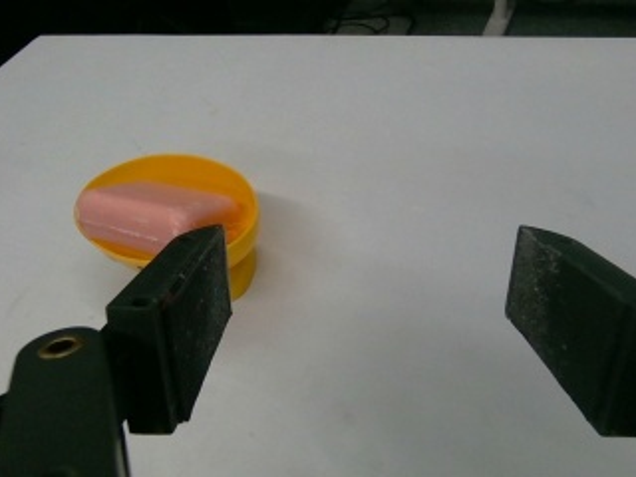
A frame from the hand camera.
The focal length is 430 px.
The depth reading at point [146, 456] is 223 mm.
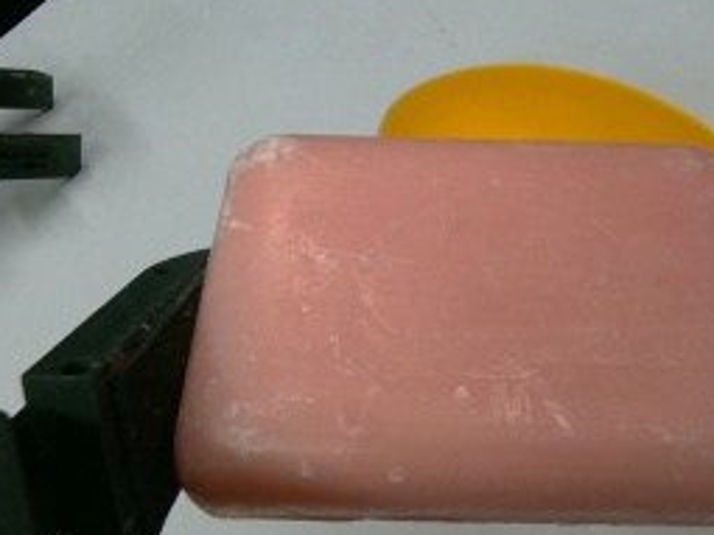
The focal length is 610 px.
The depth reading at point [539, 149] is 83 mm.
